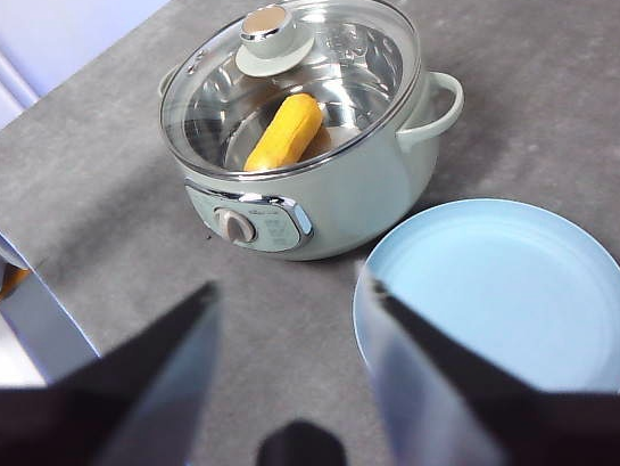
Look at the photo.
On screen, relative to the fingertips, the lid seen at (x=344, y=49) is higher.
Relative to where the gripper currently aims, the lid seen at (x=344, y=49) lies 5.3 centimetres right and 1.7 centimetres up.
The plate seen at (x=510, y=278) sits 33.4 centimetres from the gripper's fingertips.
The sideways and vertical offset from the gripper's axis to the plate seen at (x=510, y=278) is 17.5 centimetres right and 14.4 centimetres down.
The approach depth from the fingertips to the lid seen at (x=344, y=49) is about 42.2 centimetres.
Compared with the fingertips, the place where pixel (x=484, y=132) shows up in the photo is higher.
